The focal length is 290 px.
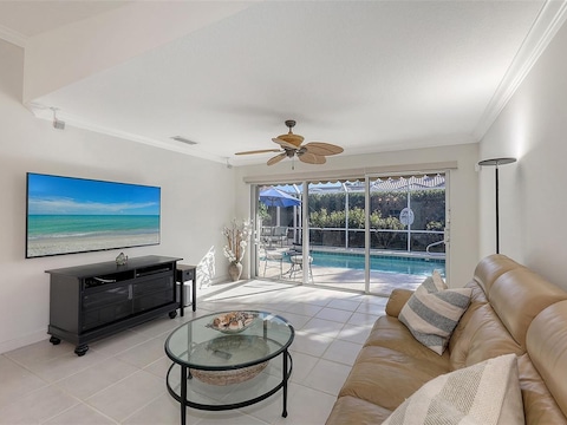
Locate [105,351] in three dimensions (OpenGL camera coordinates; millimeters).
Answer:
(-1707, -1334, -2762)

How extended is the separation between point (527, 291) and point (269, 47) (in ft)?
6.61

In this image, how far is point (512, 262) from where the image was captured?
189cm

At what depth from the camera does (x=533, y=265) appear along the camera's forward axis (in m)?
1.92

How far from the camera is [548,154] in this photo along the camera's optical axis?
1714 mm

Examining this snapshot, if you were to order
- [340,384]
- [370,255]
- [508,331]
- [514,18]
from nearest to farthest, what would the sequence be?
[508,331], [514,18], [340,384], [370,255]

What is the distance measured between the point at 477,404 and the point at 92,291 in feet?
10.3

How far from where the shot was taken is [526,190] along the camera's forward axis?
6.82 ft

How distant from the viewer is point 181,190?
464 cm

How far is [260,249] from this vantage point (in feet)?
19.4

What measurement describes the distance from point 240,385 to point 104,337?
1600 millimetres

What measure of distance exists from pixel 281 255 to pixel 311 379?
138 inches

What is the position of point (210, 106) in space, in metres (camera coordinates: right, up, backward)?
(-0.74, 1.08, -2.94)

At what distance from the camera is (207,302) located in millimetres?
4232

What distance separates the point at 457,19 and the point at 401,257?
3.81 metres

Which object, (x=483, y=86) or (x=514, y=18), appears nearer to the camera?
(x=514, y=18)

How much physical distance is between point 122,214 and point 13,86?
1.61 metres

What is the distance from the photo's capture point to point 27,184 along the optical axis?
2769 millimetres

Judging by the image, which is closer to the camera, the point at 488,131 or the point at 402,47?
the point at 402,47

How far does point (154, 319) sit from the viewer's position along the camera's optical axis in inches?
138

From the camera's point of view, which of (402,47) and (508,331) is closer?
(508,331)

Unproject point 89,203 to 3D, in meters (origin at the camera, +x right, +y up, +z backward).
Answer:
(-2.22, 0.10, -3.29)

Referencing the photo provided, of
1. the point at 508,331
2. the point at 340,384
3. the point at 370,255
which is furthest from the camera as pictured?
the point at 370,255
